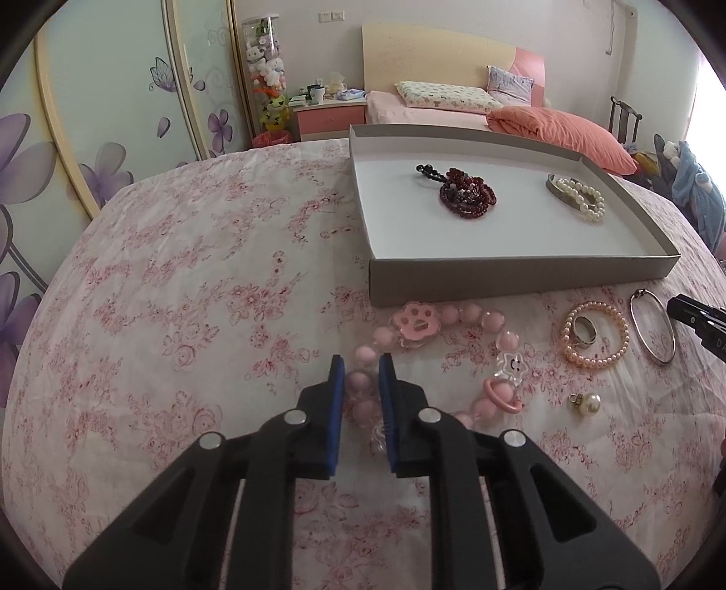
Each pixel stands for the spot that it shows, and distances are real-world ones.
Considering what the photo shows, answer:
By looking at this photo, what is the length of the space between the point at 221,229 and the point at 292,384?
0.146 meters

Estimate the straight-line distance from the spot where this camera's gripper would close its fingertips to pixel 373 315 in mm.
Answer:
30

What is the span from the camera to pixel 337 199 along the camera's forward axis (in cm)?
21.4

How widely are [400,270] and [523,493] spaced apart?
0.101m

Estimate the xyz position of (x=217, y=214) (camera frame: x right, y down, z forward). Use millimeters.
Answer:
(-127, -71, 213)

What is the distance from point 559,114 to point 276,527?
153.7 centimetres

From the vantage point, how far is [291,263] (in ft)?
0.560

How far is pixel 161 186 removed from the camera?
27.3 centimetres

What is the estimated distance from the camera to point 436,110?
4.292ft

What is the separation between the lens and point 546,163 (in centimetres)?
26.8

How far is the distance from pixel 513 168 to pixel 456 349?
0.244 meters

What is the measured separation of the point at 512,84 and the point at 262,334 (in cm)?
229.2

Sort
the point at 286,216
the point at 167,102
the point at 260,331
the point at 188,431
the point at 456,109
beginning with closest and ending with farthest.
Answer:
1. the point at 188,431
2. the point at 260,331
3. the point at 286,216
4. the point at 167,102
5. the point at 456,109

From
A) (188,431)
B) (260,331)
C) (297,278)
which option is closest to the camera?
(188,431)

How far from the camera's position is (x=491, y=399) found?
4.24 inches

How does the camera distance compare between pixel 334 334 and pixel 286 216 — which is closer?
pixel 334 334

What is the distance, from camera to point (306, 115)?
147.3 cm

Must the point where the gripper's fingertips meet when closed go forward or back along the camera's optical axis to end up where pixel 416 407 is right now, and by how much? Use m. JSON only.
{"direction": "back", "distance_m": 0.051}

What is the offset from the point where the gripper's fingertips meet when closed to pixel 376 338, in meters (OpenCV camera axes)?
(0.007, -0.015, 0.001)

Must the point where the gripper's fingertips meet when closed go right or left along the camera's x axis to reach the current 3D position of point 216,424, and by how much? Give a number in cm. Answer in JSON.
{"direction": "left", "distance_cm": 6.8}

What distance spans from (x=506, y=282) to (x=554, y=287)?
0.150 feet

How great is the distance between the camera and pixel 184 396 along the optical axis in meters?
0.116

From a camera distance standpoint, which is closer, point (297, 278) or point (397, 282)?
point (397, 282)

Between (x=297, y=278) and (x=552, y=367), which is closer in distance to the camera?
(x=552, y=367)

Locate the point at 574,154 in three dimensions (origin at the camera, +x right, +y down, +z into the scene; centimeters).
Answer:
(28.9, -19.3, 25.9)

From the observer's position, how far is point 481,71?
4.622 feet

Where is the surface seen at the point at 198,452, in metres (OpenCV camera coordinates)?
(-0.042, 0.040, 0.054)
